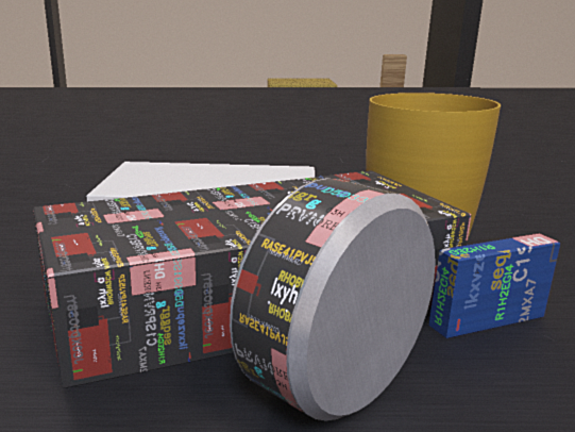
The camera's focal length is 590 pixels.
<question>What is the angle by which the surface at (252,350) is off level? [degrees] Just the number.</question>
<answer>83</answer>
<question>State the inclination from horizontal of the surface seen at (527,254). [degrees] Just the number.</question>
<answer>89</answer>
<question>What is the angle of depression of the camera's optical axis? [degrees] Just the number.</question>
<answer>19</answer>
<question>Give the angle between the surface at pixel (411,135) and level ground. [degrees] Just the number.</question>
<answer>89</answer>
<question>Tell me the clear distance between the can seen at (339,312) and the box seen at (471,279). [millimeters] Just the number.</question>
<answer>29</answer>
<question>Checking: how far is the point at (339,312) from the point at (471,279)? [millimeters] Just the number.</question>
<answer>105</answer>
